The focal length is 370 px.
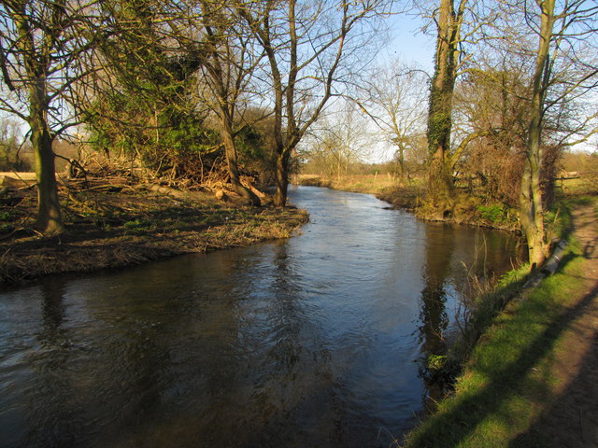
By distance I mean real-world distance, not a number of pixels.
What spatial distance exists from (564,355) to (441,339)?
5.11 feet

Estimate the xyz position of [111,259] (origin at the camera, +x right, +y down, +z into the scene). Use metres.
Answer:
(-4.72, 0.91, 9.28)

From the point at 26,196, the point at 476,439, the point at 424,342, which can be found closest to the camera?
the point at 476,439

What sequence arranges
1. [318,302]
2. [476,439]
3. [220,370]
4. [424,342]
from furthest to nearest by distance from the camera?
[318,302], [424,342], [220,370], [476,439]

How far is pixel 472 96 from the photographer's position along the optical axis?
16703 millimetres

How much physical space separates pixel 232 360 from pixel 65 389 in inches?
78.0

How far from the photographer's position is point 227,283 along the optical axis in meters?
8.38

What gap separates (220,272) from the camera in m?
9.25

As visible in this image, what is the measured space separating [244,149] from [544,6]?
1694 cm

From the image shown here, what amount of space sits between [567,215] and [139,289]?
18408 mm

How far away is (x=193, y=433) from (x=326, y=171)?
54.2 m

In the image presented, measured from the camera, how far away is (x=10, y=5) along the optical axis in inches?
145

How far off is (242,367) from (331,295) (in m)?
3.23

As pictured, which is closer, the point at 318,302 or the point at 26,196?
the point at 318,302

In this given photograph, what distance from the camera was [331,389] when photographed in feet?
14.6

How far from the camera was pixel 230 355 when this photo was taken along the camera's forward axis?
17.1 feet

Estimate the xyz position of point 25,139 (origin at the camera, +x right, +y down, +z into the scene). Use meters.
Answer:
(-3.37, -1.04, 4.54)

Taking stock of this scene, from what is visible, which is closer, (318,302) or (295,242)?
(318,302)

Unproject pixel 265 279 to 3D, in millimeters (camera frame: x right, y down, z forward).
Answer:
(-785, 1316, 8711)

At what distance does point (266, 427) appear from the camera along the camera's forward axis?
381 cm

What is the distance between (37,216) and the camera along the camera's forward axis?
31.1 ft

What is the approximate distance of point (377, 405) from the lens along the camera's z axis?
421 cm

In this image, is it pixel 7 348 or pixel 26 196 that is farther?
pixel 26 196
